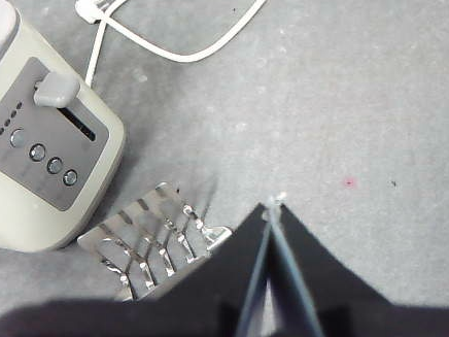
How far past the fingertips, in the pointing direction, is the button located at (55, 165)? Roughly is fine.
I'd say 22 centimeters.
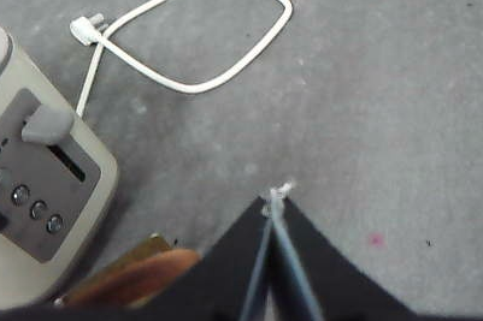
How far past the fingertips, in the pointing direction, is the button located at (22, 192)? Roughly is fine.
I'd say 20 centimeters.
